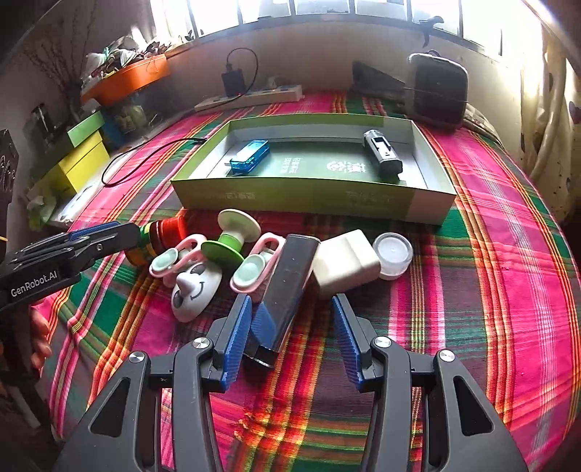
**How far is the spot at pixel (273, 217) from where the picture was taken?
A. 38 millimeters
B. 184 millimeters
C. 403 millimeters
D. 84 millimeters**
B.

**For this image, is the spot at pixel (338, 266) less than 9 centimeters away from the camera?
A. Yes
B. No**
B.

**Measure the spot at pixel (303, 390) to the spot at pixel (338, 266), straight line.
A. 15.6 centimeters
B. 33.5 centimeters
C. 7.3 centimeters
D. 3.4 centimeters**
C.

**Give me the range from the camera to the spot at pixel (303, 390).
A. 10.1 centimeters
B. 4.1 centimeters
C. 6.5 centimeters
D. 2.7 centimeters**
A.

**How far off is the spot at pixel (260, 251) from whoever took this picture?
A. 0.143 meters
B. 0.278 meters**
A.

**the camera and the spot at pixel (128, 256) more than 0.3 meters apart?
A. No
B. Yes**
A.

